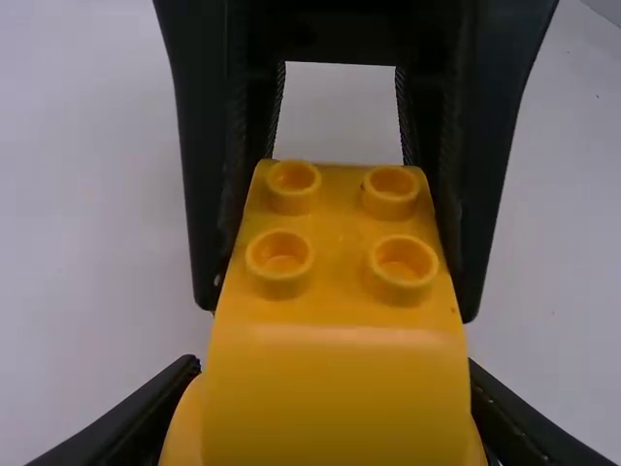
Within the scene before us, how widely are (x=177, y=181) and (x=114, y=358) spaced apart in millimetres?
77

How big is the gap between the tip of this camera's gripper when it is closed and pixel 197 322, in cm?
4.2

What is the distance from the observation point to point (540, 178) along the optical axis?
0.550 feet

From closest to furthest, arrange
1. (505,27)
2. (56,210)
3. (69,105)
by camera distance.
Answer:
1. (505,27)
2. (56,210)
3. (69,105)

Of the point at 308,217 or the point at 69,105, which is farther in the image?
the point at 69,105

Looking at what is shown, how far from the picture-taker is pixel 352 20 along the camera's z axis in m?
0.098

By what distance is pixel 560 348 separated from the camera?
4.44 inches

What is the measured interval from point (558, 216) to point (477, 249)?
11.9 cm

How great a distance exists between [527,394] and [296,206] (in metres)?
0.088

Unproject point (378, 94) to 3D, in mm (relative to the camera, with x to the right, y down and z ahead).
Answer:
(34, -80, 212)

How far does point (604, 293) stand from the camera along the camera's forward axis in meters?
0.127

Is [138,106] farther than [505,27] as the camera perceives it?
Yes

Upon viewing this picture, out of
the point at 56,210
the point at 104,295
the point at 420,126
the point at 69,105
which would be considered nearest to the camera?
the point at 420,126

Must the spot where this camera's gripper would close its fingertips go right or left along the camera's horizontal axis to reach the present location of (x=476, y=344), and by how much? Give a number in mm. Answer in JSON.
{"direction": "right", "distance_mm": 47}

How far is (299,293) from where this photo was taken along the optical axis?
5.2 cm

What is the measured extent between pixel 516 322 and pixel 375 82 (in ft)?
0.527

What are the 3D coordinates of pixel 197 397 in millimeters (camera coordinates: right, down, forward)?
(-22, 29, 69)

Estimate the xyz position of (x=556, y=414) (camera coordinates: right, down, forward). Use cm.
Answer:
(6.3, 4.7, 10.0)

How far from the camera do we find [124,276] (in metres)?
0.124

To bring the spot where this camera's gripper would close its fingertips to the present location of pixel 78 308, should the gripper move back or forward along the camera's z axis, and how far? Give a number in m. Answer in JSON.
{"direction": "forward", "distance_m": 0.021}

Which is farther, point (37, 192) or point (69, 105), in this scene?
point (69, 105)

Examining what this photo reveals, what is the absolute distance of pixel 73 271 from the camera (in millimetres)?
124

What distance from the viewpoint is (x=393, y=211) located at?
0.206ft

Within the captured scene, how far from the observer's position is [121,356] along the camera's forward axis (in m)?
0.106

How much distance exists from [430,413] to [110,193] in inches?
5.76

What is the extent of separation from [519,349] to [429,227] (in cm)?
7.2

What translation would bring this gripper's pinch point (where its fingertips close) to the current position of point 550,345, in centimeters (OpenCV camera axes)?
(6.9, -0.2, 1.8)
